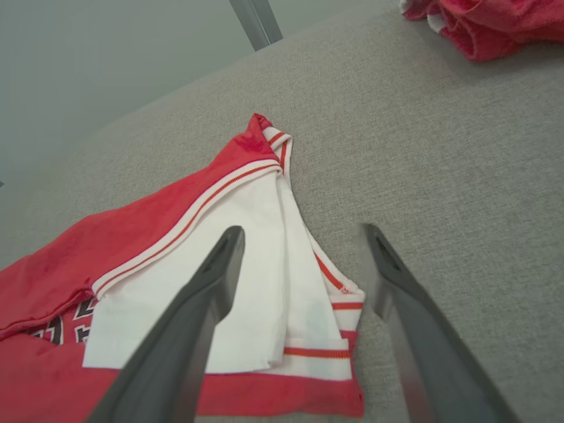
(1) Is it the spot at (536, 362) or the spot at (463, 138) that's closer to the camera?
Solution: spot at (536, 362)
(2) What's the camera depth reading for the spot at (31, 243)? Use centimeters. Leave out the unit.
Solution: 32.5
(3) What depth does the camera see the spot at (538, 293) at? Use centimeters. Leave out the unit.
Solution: 12.3
